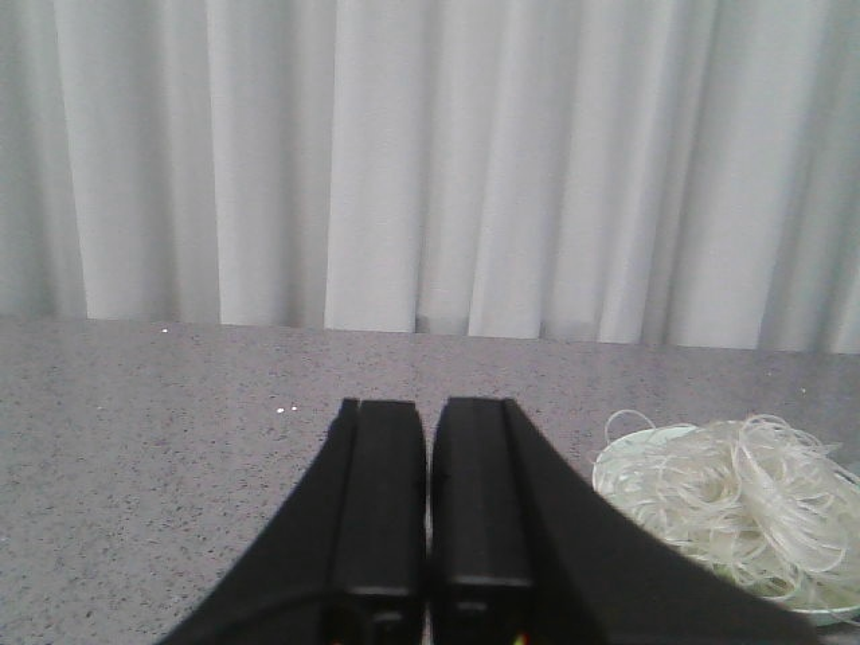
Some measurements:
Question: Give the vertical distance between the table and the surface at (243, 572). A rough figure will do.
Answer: ~234 mm

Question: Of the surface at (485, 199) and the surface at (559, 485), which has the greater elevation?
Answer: The surface at (559, 485)

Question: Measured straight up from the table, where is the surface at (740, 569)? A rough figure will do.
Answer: ~30 mm

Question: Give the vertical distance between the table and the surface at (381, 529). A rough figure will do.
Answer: ~231 mm

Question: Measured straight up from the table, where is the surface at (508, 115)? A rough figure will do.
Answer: ~239 mm

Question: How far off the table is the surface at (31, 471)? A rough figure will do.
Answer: ~0 mm

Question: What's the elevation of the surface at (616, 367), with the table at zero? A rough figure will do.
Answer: ~0 mm

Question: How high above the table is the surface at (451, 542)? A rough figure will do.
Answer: ~229 mm

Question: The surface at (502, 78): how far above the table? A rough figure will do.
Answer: ~273 mm

